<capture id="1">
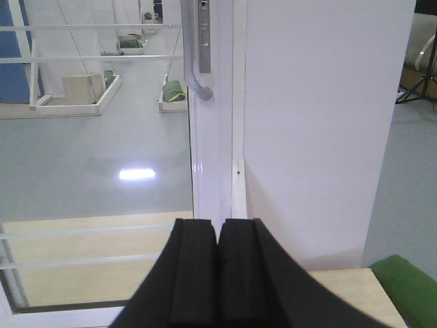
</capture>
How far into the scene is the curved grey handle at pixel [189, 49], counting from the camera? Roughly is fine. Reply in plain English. The camera's distance to the curved grey handle at pixel [189, 49] comes out to 73 centimetres.
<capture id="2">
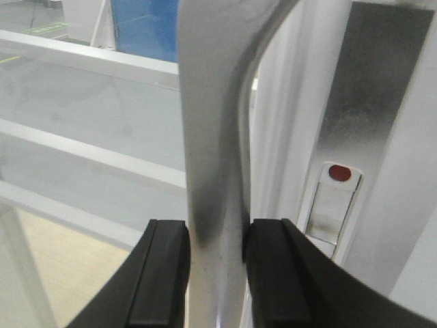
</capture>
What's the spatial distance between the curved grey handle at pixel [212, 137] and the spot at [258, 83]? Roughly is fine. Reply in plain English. From the curved grey handle at pixel [212, 137] to the spot at [258, 83] it is 15 centimetres.
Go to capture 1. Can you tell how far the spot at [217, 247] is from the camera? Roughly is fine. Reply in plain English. The range from the camera to the spot at [217, 247] is 10 centimetres.
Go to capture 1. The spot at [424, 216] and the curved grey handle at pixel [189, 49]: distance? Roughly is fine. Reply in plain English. Measured in 3D, the distance from the spot at [424, 216] to the curved grey handle at pixel [189, 49] is 151 centimetres.
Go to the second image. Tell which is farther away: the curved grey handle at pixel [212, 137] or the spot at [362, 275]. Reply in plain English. Of the curved grey handle at pixel [212, 137] and the spot at [362, 275], the more remote from the camera is the spot at [362, 275].
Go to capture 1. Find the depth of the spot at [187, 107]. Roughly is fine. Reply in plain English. The spot at [187, 107] has a depth from the camera of 84 centimetres.
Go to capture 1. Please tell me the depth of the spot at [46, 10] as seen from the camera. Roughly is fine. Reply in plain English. In camera coordinates, the spot at [46, 10] has a depth of 72 centimetres.
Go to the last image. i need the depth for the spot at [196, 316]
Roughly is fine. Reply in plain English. From the look of it, the spot at [196, 316] is 13 centimetres from the camera.
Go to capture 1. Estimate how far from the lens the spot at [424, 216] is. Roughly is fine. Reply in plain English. The spot at [424, 216] sits 166 centimetres from the camera.
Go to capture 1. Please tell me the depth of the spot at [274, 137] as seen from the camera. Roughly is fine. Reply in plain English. From the lens, the spot at [274, 137] is about 89 centimetres away.
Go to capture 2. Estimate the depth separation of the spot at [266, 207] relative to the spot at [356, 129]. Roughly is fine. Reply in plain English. Relative to the spot at [356, 129], the spot at [266, 207] is further back by 6 centimetres.
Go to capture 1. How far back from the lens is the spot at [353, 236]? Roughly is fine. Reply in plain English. Seen from the camera, the spot at [353, 236] lies at a depth of 105 centimetres.
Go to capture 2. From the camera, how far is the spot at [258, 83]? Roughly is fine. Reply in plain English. Relative to the camera, the spot at [258, 83] sits at a depth of 23 centimetres.
